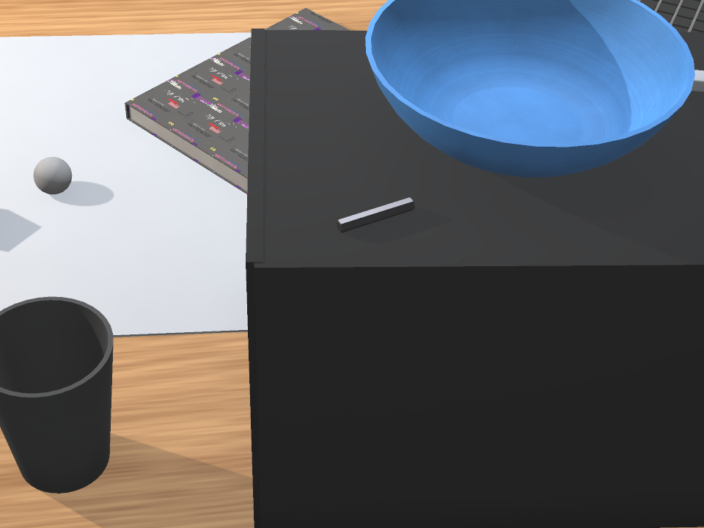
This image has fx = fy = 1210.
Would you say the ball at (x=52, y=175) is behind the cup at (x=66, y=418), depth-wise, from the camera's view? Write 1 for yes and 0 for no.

1

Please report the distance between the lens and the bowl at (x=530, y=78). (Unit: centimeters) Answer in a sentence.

The depth of the bowl at (x=530, y=78) is 70.3 cm.

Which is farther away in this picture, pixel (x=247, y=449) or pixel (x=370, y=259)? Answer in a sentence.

Ranking pixel (x=247, y=449) and pixel (x=370, y=259) by depth, the farther comes out as pixel (x=247, y=449).

